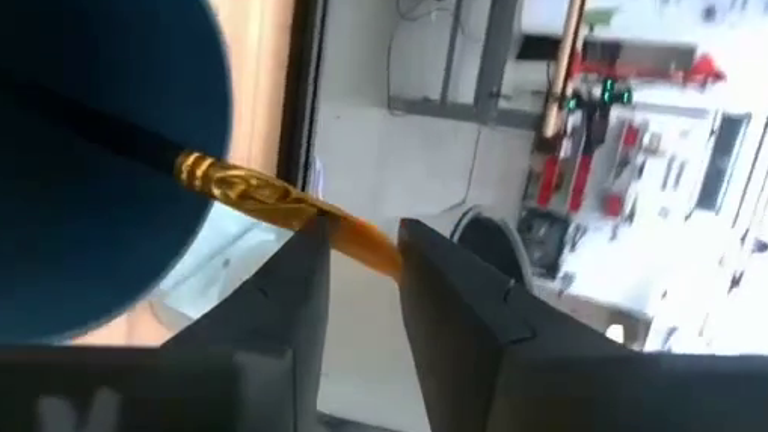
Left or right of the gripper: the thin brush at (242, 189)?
Left.
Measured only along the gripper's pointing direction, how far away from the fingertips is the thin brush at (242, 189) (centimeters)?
0.6 centimeters.
